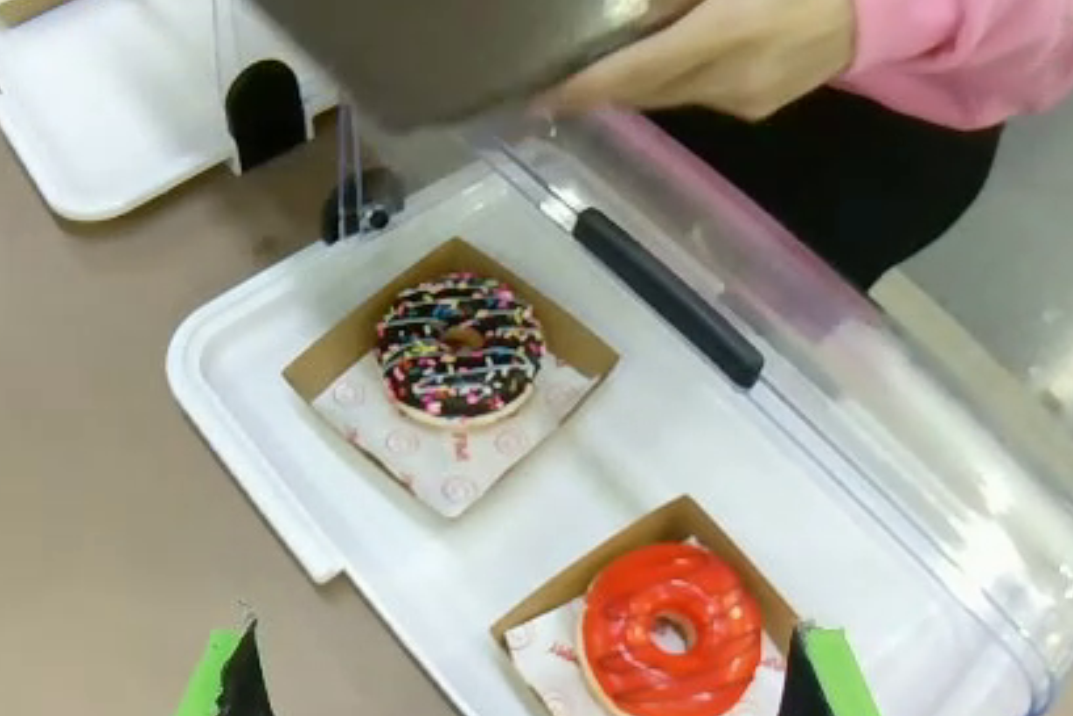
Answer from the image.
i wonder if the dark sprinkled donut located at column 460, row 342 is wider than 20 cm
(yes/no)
no
